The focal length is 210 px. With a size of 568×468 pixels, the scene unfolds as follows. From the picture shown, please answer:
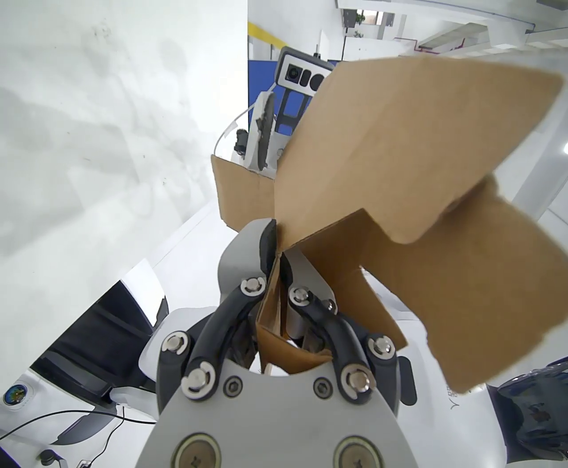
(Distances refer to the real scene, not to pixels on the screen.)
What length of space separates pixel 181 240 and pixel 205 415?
1.62 m

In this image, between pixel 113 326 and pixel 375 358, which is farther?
pixel 113 326

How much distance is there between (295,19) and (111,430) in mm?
4840

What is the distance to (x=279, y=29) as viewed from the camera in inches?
95.45

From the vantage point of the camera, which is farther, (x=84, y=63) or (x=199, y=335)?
(x=84, y=63)

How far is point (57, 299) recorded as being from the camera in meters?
0.22

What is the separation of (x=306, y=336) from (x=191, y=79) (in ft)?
1.44

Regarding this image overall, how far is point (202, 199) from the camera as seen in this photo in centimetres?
46.2

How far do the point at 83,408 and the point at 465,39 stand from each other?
916.8cm

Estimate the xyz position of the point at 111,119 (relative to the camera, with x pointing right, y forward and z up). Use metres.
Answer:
(-0.194, 0.236, 0.142)

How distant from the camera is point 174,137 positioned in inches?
13.49

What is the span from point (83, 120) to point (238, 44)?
16.37 inches

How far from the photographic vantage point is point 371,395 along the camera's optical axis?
5.6 cm

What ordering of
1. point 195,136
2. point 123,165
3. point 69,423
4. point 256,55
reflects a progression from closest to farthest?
point 123,165, point 195,136, point 69,423, point 256,55

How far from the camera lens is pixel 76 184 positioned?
21.6cm

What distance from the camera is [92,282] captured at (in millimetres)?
256

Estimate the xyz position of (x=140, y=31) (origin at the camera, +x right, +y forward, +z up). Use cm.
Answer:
(-16.9, 24.0, 25.9)

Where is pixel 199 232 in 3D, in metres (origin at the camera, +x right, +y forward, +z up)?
(-0.636, 1.736, 0.066)

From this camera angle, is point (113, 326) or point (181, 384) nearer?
point (181, 384)

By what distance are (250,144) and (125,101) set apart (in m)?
0.19

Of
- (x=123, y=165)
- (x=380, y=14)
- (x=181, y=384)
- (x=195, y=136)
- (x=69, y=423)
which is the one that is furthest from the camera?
(x=380, y=14)

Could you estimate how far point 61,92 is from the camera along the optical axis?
18.1cm

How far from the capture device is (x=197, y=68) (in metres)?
0.35
